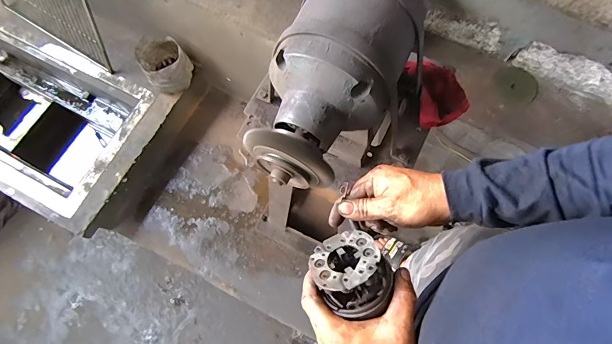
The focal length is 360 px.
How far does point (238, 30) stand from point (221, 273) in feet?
2.668

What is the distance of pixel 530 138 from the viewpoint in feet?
2.906

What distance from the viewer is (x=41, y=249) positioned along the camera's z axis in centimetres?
206.1

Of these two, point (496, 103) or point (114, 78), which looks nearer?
point (496, 103)

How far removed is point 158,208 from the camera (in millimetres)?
1366

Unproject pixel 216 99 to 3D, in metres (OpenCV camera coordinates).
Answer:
(-0.372, -0.300, 1.506)

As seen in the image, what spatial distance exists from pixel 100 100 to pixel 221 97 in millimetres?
562

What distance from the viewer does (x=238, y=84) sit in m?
1.375

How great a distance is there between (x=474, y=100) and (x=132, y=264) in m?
1.947

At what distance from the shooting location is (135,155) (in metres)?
1.299

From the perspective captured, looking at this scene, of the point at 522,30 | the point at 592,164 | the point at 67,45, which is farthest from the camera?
the point at 67,45

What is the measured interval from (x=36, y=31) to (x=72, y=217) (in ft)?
2.689

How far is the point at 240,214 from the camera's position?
4.445 ft

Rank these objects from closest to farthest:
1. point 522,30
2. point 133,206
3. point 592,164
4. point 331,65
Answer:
point 592,164, point 331,65, point 522,30, point 133,206

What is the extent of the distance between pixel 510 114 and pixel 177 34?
1.079 meters

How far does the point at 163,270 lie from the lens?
204.9 centimetres

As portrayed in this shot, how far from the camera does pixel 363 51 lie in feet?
1.363

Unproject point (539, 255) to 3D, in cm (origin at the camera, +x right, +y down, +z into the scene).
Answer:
(17.0, 6.1, 26.4)

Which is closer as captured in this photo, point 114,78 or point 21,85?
point 114,78

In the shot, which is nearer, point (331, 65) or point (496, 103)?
point (331, 65)

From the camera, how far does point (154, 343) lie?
1.937 metres

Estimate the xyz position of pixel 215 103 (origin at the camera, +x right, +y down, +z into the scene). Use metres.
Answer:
(-0.375, -0.285, 1.507)

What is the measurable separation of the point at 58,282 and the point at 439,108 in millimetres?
2262
